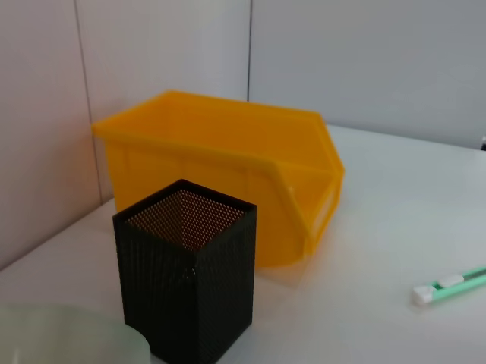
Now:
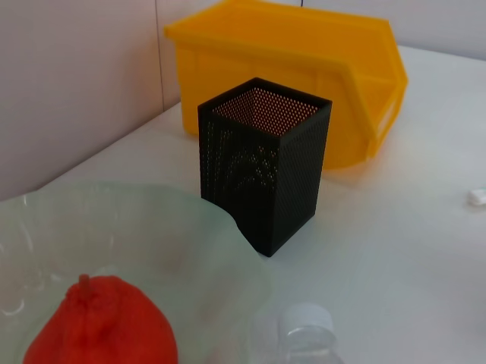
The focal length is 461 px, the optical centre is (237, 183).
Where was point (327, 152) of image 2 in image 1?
[265, 249]
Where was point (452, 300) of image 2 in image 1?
out of view
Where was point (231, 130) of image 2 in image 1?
[147, 243]
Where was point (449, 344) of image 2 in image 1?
out of view
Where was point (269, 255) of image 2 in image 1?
out of view
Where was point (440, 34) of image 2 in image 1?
[380, 117]
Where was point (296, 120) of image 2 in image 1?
[224, 224]
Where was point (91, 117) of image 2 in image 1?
[11, 220]
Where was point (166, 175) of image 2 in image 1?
[92, 281]
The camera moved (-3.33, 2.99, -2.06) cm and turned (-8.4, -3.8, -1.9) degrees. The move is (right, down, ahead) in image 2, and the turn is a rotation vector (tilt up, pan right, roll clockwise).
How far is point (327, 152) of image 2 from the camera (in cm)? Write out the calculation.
In image 1: (265, 249)
Lens distortion: small
Corrected for the turn = (265, 249) rotated by (8.4, 3.8, 1.9) degrees = (294, 183)
Shift in x = 294 − 327 = -33 px
Pixels from centre = 294 − 237 = 57 px
Depth = (focal length × move right − pixels from centre × move ahead) / shift = (461 × (-3.33) − 57 × (-2.06)) / (-33) = (-1535.13 − (-117.42)) / (-33) = -1417.71 / (-33) = 43.0 cm
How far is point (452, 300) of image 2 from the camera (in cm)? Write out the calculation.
In image 1: out of view, so can't triangulate
Estimated depth ≈ 32.7 cm
